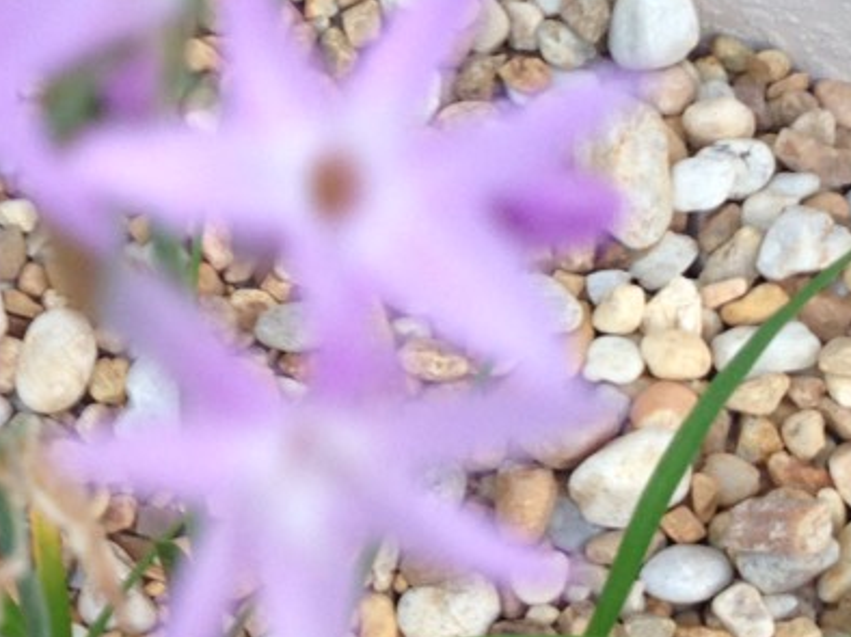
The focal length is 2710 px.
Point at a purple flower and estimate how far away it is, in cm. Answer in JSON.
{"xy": [381, 165], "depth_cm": 15.7}
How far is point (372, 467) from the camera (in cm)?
15.9
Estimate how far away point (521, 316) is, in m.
0.155
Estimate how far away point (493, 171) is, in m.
0.157
